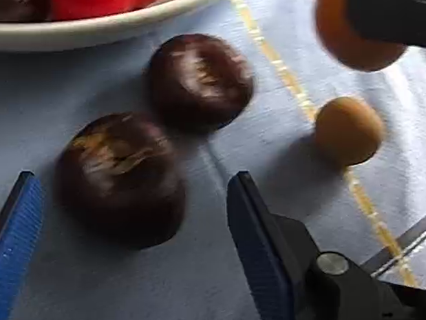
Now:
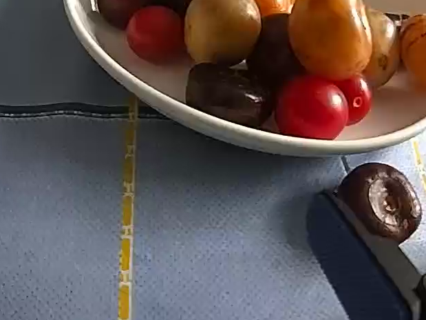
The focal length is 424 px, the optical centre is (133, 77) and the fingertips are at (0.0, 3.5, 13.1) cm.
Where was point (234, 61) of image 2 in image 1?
out of view
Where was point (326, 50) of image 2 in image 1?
out of view
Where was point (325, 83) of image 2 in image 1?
out of view
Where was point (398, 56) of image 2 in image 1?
out of view
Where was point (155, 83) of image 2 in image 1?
out of view
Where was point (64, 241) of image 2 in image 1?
out of view
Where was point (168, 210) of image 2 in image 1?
out of view
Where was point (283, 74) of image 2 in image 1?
out of view
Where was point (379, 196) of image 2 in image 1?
[192, 68]
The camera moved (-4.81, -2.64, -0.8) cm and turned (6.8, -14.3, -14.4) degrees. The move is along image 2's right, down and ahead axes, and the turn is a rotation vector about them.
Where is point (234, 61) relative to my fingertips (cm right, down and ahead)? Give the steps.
Match in image 1: out of view, so can't triangulate
Estimated depth ≈ 20.0 cm
Right of the camera = (x - centre x) * depth / focal length = (234 - 133) * 20.0 / 424 = 4.8 cm
Down from the camera = (y - centre y) * depth / focal length = (61 - 77) * 20.0 / 424 = -0.8 cm
Offset = (right, down, depth) - fingertips = (4.8, -0.8, 20.0) - (0.0, 3.5, 13.1) = (4.8, -4.3, 6.9) cm
Would closing now pinch that exact spot? no
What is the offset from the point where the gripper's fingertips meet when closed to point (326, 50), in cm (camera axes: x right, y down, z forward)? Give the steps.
Match in image 1: out of view, so can't triangulate
Estimated depth ≈ 16.2 cm
Right of the camera ≈ 8.0 cm
Down from the camera ≈ -1.1 cm
Offset = (right, down, depth) - fingertips = (8.0, -1.1, 16.2) - (0.0, 3.5, 13.1) = (8.0, -4.6, 3.1) cm
Would closing now pinch that exact spot? no
